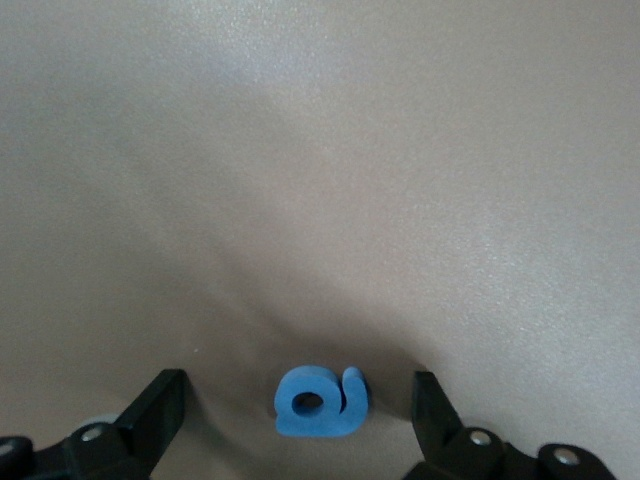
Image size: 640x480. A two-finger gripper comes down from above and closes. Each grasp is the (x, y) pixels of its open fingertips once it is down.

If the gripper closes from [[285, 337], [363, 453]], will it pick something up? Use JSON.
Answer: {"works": true}

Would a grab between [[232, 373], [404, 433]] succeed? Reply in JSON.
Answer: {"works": true}

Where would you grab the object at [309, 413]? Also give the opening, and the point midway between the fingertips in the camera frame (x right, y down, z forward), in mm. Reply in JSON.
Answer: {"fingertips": [[281, 318], [352, 476]], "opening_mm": 66, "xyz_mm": [-2, 56, 140]}

